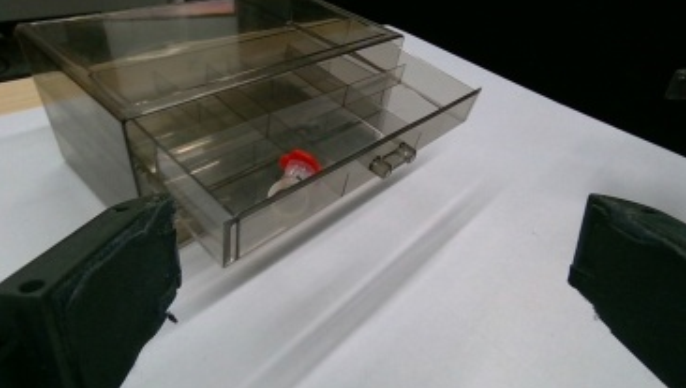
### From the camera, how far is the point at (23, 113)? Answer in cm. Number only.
34.8

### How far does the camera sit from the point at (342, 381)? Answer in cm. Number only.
21.7

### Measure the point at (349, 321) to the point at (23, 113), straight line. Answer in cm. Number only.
32.7

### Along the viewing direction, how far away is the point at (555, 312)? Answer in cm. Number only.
27.5

